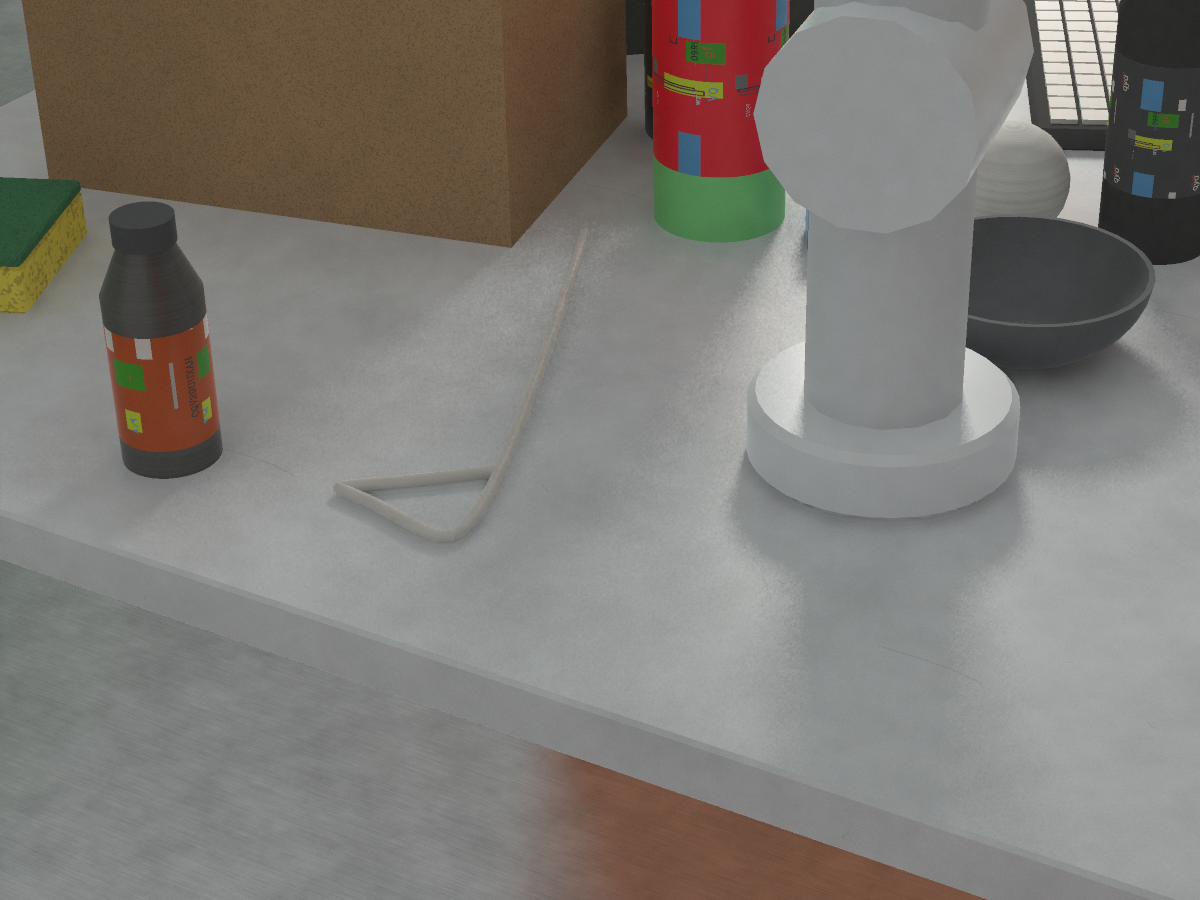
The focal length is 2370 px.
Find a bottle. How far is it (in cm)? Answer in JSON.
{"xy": [158, 347], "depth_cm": 109.7}
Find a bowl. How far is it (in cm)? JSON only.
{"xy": [1051, 290], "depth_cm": 126.0}
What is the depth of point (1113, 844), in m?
0.890
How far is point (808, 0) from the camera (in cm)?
159.5
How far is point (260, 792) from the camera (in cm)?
226.4
